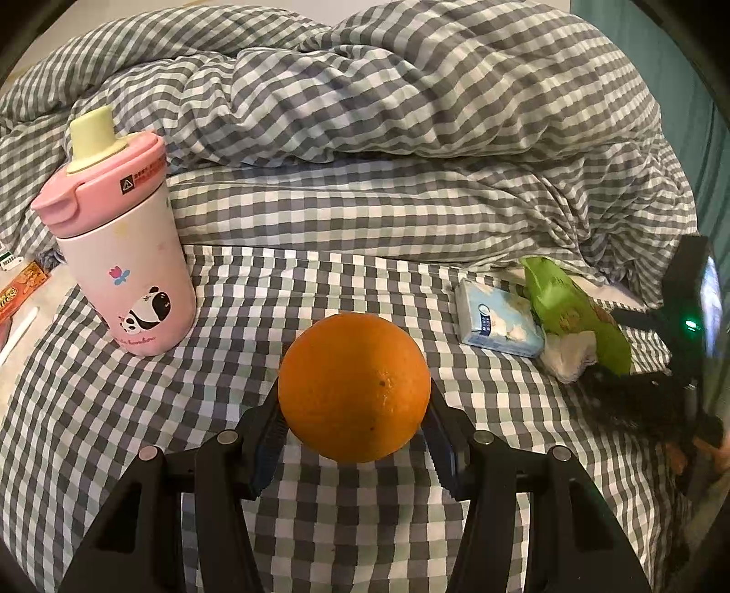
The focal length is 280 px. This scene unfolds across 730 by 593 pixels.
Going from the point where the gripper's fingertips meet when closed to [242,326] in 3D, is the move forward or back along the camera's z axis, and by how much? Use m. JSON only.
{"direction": "forward", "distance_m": 0.059}

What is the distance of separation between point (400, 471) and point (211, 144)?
257 mm

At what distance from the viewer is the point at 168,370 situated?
0.159m

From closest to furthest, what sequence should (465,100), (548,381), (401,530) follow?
(401,530), (465,100), (548,381)

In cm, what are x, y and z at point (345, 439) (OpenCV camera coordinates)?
(-0.3, 3.9, 8.1)

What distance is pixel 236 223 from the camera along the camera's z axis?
201mm

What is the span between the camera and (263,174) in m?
0.204

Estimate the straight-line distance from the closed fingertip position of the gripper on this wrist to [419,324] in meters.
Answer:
0.087

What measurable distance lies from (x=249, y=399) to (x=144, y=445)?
0.240 ft

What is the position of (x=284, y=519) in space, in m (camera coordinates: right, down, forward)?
(-0.033, 0.096, 0.102)

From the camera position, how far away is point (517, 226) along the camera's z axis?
24.6 centimetres

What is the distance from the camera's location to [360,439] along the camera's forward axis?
81 millimetres

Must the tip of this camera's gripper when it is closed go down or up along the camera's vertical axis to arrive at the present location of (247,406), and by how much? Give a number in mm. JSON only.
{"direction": "down", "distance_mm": 20}

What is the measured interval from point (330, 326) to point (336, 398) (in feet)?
0.082

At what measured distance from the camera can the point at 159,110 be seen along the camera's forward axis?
147 millimetres

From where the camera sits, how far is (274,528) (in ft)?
0.319

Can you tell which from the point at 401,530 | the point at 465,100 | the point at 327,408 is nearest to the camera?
the point at 327,408

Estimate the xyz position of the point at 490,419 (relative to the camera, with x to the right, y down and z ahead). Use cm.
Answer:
(8.4, 6.7, 15.2)

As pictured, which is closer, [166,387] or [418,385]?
[418,385]

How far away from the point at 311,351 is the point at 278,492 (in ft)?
0.268

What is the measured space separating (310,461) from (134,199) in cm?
15.9

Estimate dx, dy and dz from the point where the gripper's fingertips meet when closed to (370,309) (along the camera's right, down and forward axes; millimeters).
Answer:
(12, -37, 73)

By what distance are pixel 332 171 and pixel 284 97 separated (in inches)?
3.09

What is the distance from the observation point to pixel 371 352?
0.085 metres

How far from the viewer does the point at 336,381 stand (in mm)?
82

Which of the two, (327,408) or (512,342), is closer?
(327,408)
